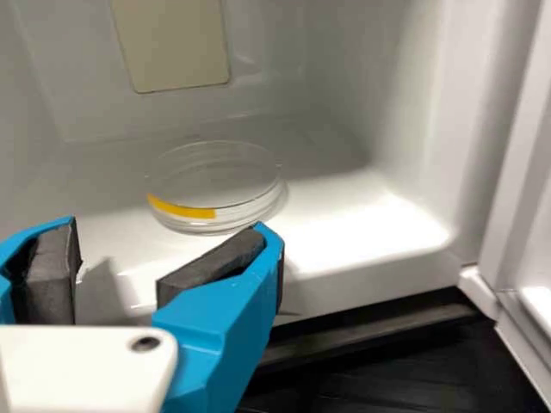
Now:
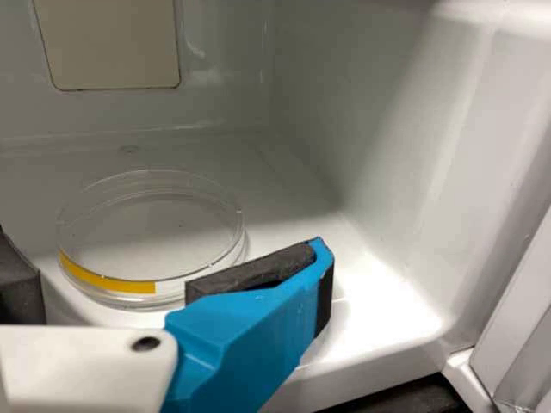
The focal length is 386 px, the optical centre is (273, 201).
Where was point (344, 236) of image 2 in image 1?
[370, 183]
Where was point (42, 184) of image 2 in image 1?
[129, 163]
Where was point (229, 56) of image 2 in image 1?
[270, 50]
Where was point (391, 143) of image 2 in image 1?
[399, 94]
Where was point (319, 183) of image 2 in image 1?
[351, 147]
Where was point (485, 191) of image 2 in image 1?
[464, 112]
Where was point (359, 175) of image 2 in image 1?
[380, 130]
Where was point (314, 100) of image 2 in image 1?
[342, 75]
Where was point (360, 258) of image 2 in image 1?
[382, 197]
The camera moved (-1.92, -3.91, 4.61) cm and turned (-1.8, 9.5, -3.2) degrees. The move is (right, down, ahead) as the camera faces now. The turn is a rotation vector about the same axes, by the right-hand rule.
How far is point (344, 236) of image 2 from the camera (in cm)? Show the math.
Match in image 1: (370, 183)
Lens distortion: small
Corrected for the turn = (370, 183) rotated by (1.8, -9.5, 3.2) degrees = (305, 175)
Shift in y = 175 - 236 = -61 px
Pixels from centre = 175 - 201 = -26 px
Depth = (focal length * move down - pixels from centre * move ahead) / shift = (386 * (-3.91) - (-26) * 4.61) / (-61) = (-1509.26 - (-119.86)) / (-61) = -1389.4 / (-61) = 22.8 cm
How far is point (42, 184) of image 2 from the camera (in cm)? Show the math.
Match in image 1: (129, 163)
Lens distortion: small
Corrected for the turn = (129, 163) rotated by (1.8, -9.5, 3.2) degrees = (53, 137)
Shift in y = 137 - 184 = -47 px
Pixels from centre = 137 - 201 = -64 px
Depth = (focal length * move down - pixels from centre * move ahead) / shift = (386 * (-3.91) - (-64) * 4.61) / (-47) = (-1509.26 - (-295.04)) / (-47) = -1214.22 / (-47) = 25.8 cm
